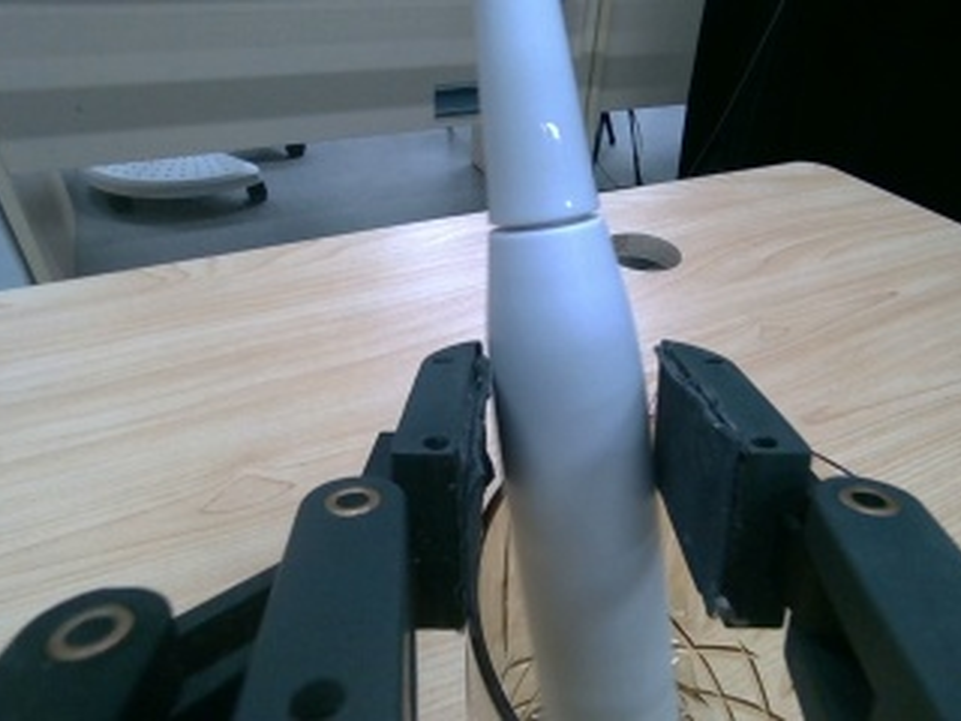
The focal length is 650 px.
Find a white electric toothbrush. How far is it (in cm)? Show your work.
Position in the image: (560, 316)
Edges: (495, 369), (638, 354)
Size in the image = √((638 − 495)² + (369 − 354)²) = 144 px
True size ≈ 2.1 cm
Depth = focal length × true size / size in the image = 650 × 2.1 / 144 = 9.5 cm
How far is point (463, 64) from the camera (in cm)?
131.7
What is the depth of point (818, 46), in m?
1.18
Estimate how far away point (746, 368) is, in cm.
31.1
